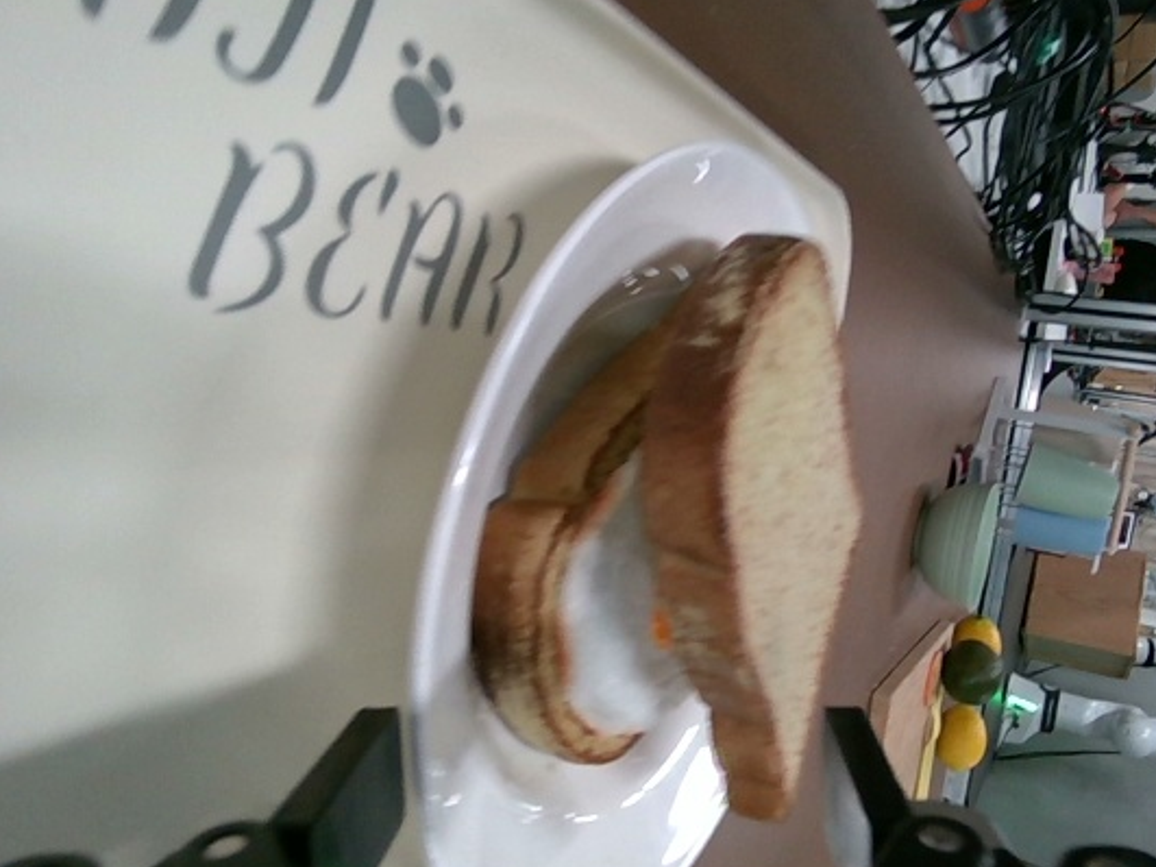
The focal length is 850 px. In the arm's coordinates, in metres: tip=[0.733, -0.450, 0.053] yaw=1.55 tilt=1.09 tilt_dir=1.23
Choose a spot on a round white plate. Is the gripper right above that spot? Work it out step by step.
Round white plate: pixel (540, 841)
Where the gripper would land: (456, 674)
Error right in the picture ≈ 0.020 m
Error up in the picture ≈ -0.068 m
Picture right, in the arm's axes = (cos(yaw), sin(yaw)) = (cos(1.55), sin(1.55)) = (0.021, 1.000)
Picture up, in the arm's axes = (-sin(yaw), cos(yaw)) = (-1.000, 0.021)
Move = error right · picture right + error up · picture up = 0.020 · (0.021, 1.000) + (-0.068) · (-1.000, 0.021) = (0.068, 0.019) m
Goal = tip + move = (0.733, -0.450) + (0.068, 0.019) = (0.801, -0.431) m
Length of the move = √(0.068² + 0.019²) = 0.071 m
Lined up (within 0.02 m)? 0.071 ≥ 0.02, so no
